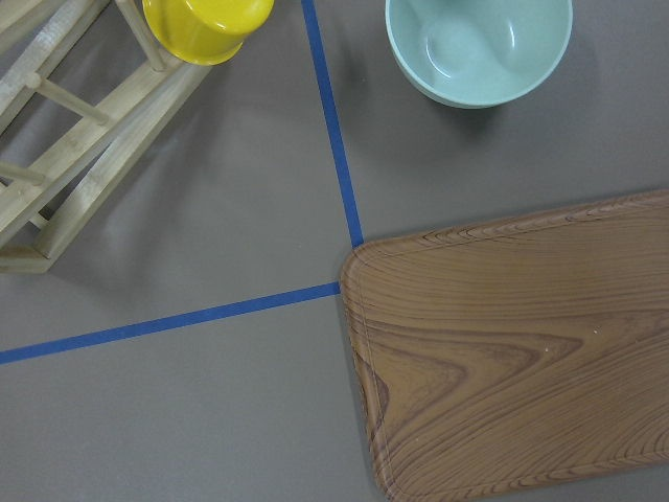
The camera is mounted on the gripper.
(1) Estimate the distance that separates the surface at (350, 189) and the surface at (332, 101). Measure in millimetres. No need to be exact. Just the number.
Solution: 75
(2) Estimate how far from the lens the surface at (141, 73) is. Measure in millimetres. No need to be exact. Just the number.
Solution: 351
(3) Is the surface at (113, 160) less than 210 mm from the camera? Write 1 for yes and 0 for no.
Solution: 0
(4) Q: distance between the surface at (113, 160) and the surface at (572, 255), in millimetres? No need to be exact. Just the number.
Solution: 377
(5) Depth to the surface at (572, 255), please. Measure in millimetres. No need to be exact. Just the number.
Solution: 392
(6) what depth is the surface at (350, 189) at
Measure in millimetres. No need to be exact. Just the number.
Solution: 405
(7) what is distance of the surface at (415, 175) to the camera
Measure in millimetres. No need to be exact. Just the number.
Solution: 405
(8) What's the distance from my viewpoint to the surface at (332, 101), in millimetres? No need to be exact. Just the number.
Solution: 407
